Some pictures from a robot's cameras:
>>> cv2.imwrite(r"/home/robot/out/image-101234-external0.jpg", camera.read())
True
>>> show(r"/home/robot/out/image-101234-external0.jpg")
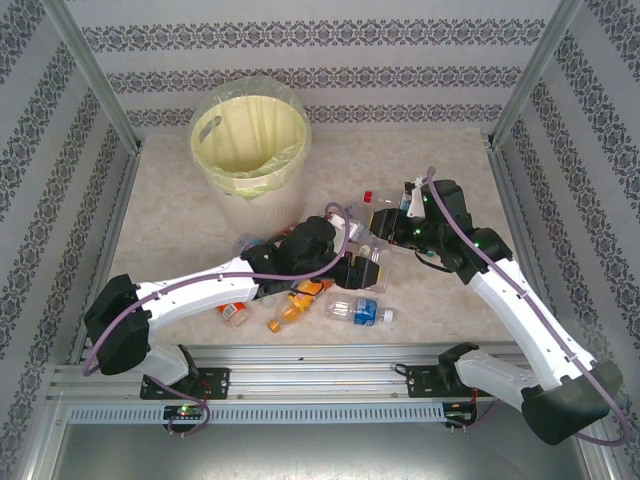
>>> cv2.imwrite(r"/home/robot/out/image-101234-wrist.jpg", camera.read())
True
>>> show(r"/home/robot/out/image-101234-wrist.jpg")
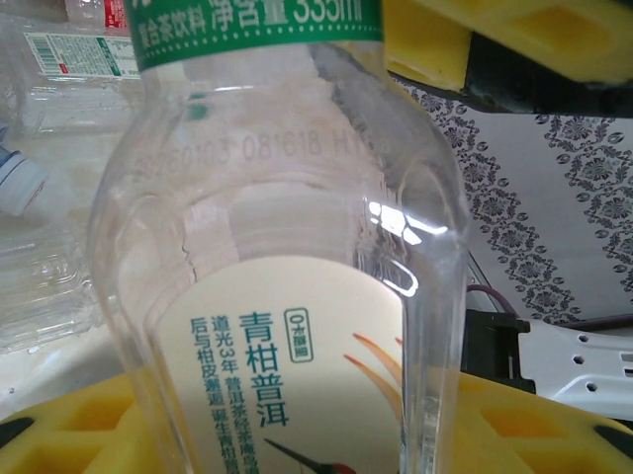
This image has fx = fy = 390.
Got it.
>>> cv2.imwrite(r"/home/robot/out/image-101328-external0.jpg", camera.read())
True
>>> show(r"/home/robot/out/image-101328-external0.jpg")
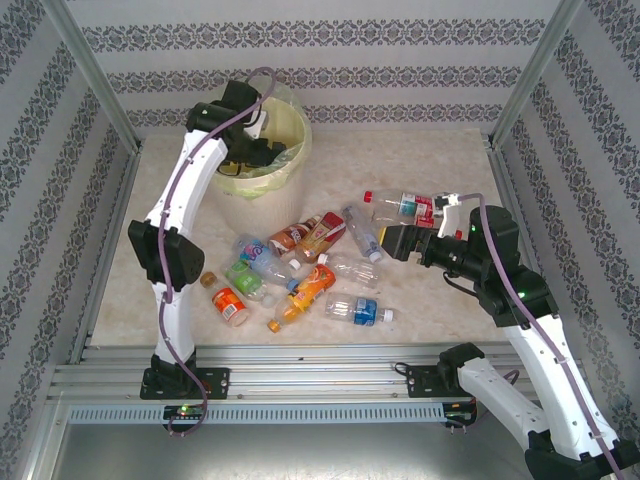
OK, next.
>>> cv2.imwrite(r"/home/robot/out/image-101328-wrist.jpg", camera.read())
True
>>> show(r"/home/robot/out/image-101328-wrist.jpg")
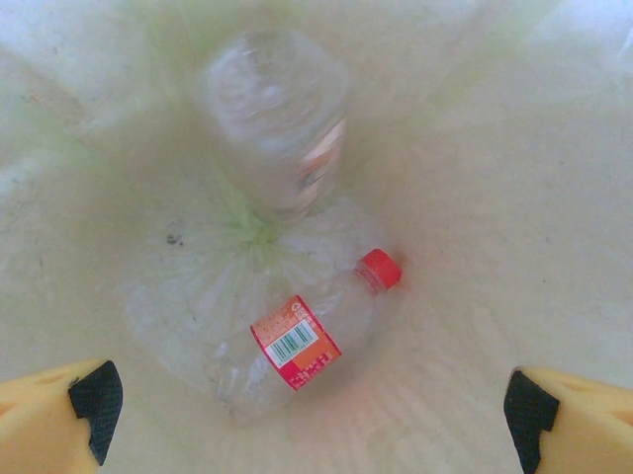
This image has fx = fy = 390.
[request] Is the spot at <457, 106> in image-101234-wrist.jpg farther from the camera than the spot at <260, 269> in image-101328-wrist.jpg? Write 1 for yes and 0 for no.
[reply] 1
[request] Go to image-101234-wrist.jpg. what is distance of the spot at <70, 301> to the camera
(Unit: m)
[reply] 0.240 m.
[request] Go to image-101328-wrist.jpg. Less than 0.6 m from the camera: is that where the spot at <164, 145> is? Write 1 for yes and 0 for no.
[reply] 1
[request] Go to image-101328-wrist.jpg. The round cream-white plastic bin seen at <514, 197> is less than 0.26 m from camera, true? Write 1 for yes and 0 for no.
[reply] 0
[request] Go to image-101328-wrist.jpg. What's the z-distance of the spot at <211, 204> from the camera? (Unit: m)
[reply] 0.315 m.
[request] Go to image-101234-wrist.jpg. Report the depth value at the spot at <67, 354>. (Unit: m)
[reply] 0.231 m.
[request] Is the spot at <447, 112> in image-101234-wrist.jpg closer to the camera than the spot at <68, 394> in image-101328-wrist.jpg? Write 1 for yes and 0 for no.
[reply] 0
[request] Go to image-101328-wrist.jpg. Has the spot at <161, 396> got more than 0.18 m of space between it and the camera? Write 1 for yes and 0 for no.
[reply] 1
